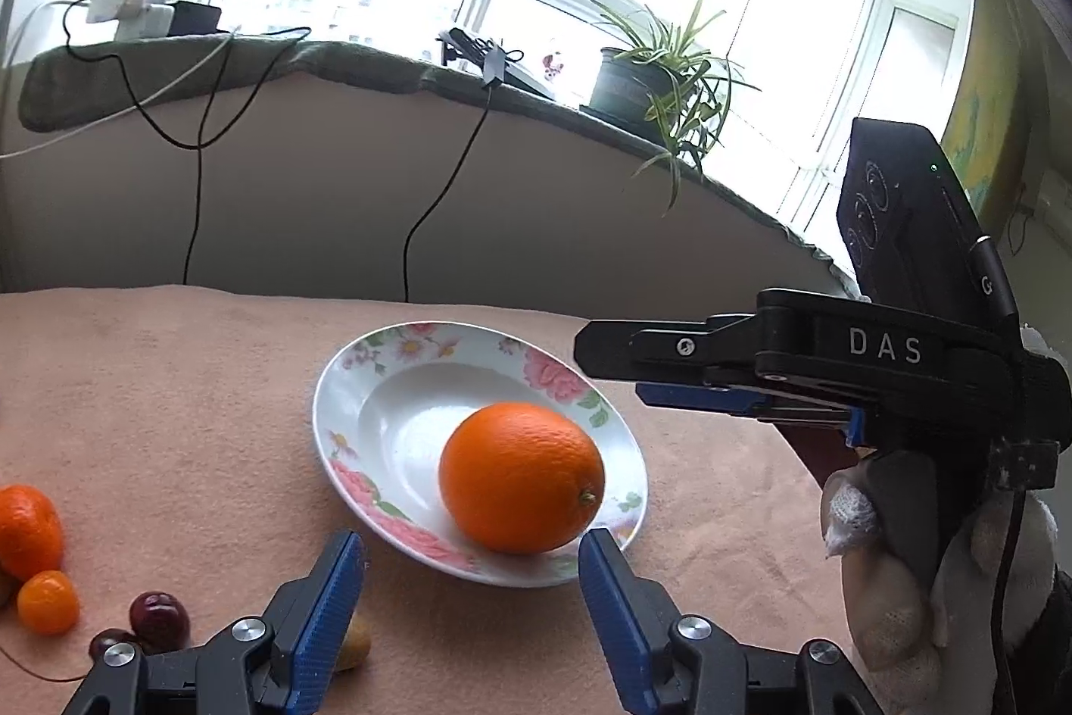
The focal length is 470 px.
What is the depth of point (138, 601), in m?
0.124
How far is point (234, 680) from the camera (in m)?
0.061
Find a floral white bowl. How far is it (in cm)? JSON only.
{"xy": [394, 395], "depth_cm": 25.8}
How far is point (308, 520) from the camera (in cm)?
19.7
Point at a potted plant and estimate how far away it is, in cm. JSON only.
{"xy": [663, 87], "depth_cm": 41.2}
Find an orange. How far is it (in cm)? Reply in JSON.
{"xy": [520, 474], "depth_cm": 16.9}
